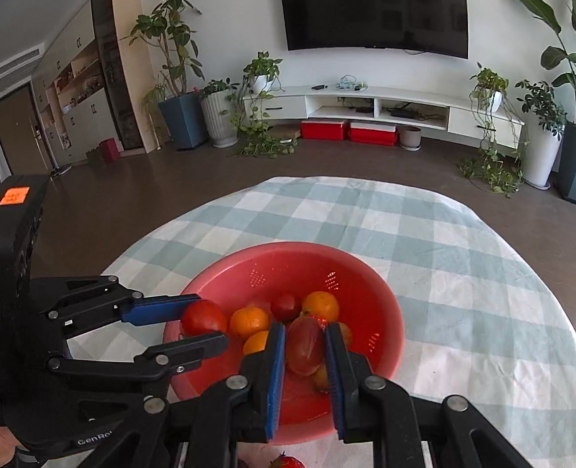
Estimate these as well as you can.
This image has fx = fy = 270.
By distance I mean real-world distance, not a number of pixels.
distance the point at (x=137, y=102) and the point at (x=91, y=190)
The real-world distance between the point at (x=137, y=102) and the point at (x=91, y=190) is approximately 112.9 centimeters.
How far off is the big red tomato seen at (x=203, y=317) from whoever took this picture?
The big red tomato seen at (x=203, y=317) has a depth from the camera of 16.3 centimeters.
If you measured straight from the dark red oblong fruit seen at (x=305, y=345) to the point at (x=186, y=342) with a ruler, what would you get?
The straight-line distance between the dark red oblong fruit seen at (x=305, y=345) and the point at (x=186, y=342) is 6.7 centimeters.
